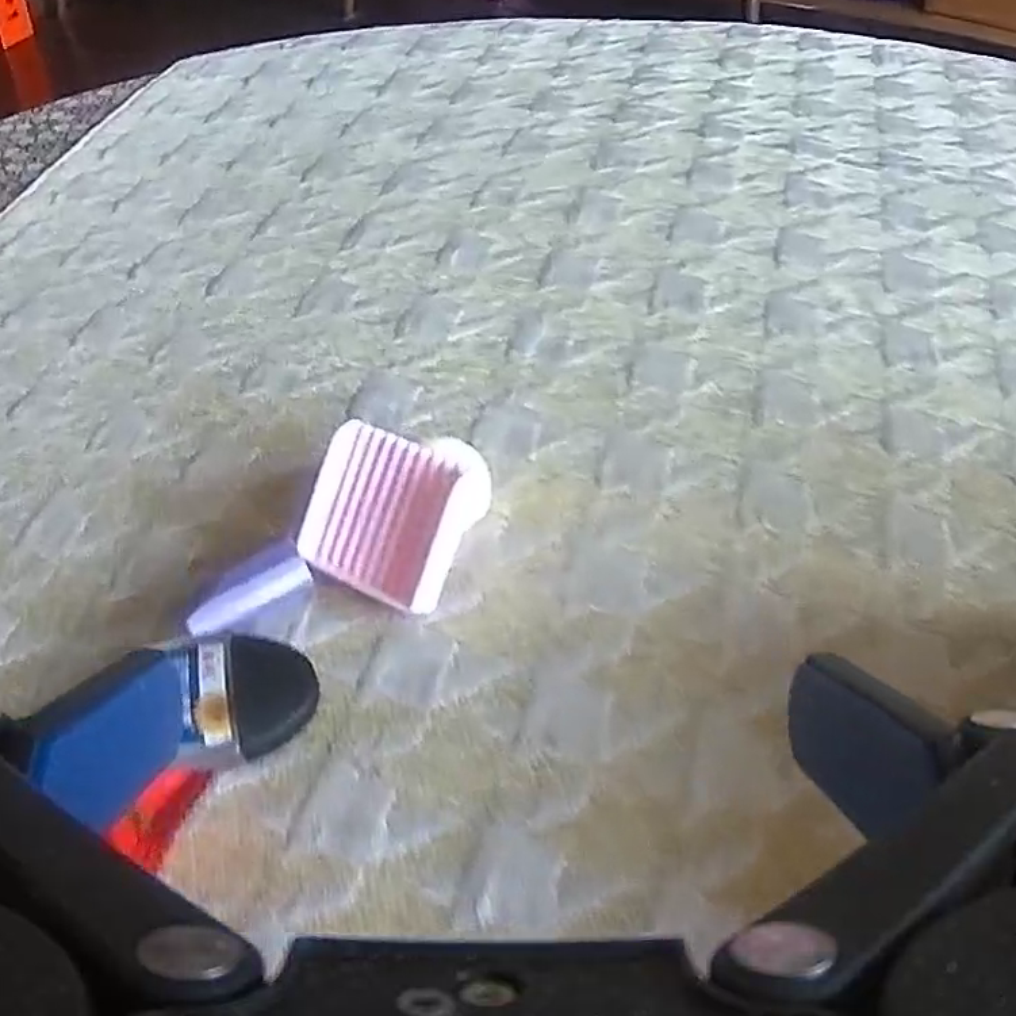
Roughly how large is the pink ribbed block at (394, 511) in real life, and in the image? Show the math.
Actual span: about 4.3 cm
Opposite edges: (363, 593), (420, 444)
Span in the image = sqrt((420 - 363)^2 + (593 - 444)^2) = 160 px
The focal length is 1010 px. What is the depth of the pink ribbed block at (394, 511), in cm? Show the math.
Distance = focal length * actual span / span in the image = 1010 * 4.3 / 160 = 27.1 cm
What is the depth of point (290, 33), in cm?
184.4
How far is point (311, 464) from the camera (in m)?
0.316
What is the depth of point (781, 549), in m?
0.276
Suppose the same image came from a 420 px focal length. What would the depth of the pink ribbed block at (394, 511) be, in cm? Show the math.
Distance = focal length * actual span / span in the image = 420 * 4.3 / 160 = 11.3 cm
